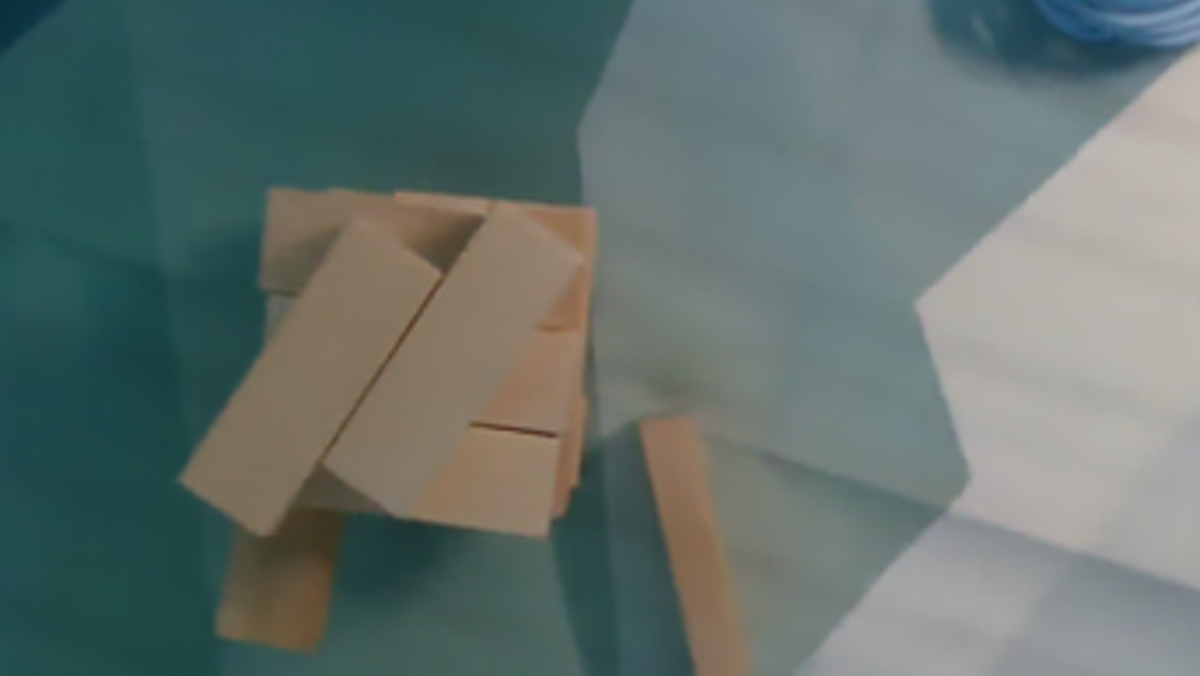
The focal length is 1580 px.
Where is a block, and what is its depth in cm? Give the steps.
Location: (285, 415)
Edges: (223, 509), (397, 247)
Size in the image = √((397 - 223)² + (509 - 247)²) = 315 px
True size ≈ 7.4 cm
Distance = focal length × true size / size in the image = 1580 × 7.4 / 315 = 37.1 cm
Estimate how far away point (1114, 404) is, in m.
0.458
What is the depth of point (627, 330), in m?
0.456
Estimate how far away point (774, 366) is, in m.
0.457
